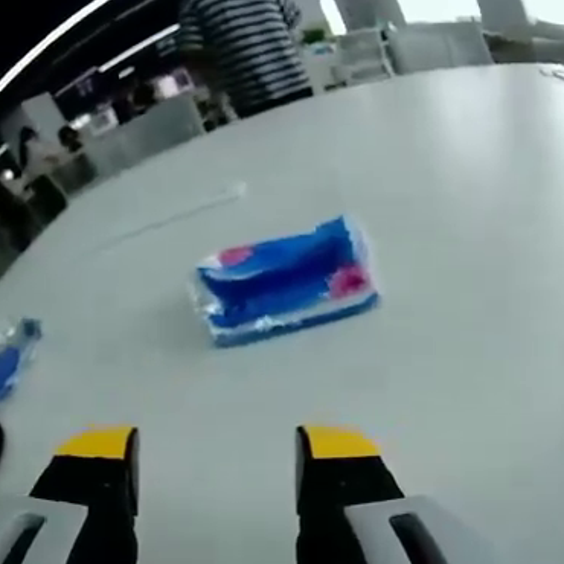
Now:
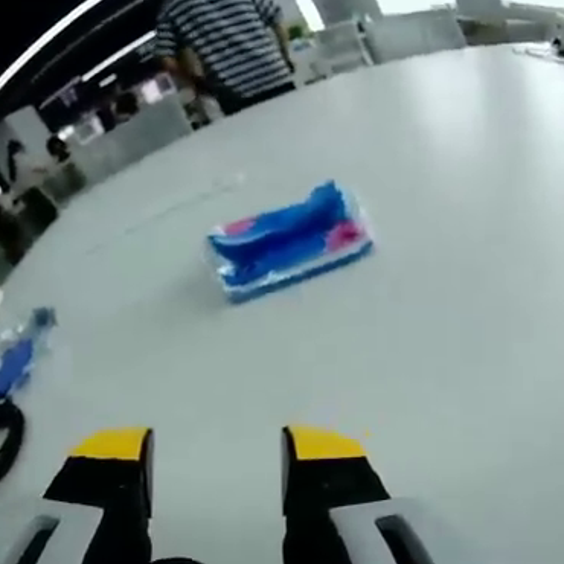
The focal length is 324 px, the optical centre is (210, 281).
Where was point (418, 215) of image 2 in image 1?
[434, 261]
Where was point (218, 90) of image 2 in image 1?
[234, 92]
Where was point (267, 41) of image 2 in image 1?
[287, 44]
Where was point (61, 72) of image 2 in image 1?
[78, 62]
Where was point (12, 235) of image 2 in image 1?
[21, 220]
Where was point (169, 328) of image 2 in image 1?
[152, 362]
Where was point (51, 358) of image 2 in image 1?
[34, 372]
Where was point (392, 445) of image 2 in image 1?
hidden
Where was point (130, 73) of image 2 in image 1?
[148, 67]
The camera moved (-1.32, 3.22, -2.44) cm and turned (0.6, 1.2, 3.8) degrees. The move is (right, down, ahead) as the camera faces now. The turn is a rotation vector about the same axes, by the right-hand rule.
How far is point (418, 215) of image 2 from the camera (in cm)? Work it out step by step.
Match in image 1: (434, 261)
Lens distortion: too large to triangulate
Depth ≈ 23.1 cm
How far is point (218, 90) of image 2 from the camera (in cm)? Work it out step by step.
Match in image 1: (234, 92)
Lens distortion: too large to triangulate
Depth ≈ 124.6 cm
